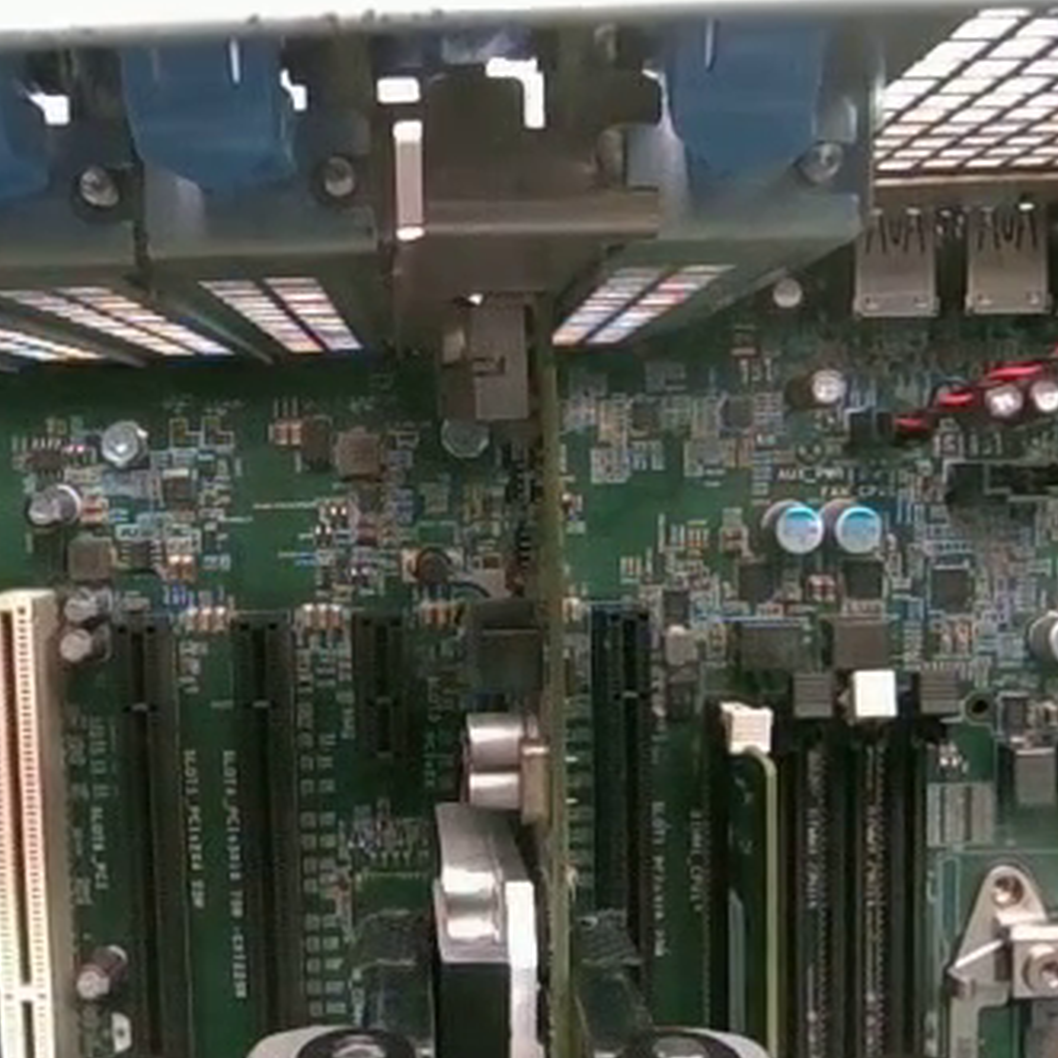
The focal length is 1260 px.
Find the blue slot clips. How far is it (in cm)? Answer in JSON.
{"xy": [206, 103], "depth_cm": 9.3}
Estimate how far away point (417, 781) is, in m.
0.220
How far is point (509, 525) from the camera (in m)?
0.217
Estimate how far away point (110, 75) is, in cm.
10.2
